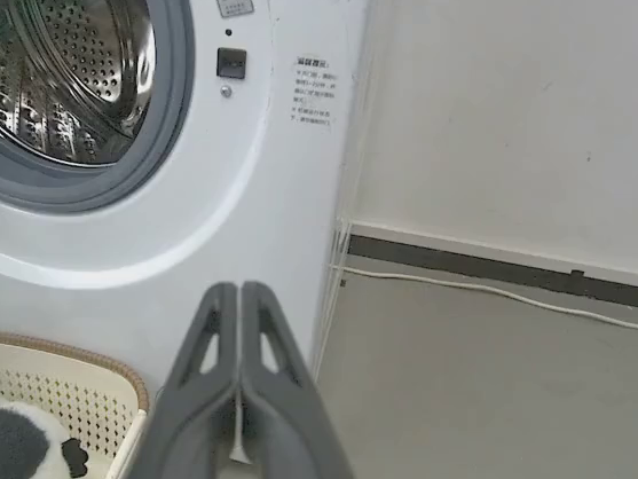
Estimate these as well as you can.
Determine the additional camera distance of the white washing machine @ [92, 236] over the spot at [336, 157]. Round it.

10 cm.

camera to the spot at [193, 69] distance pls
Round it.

44 cm.

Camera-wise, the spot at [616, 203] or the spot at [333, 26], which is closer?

The spot at [333, 26].

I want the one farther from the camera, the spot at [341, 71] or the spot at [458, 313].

The spot at [458, 313].

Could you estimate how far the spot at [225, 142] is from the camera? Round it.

46 cm.

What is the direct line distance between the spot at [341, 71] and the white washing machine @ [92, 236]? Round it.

29 cm.

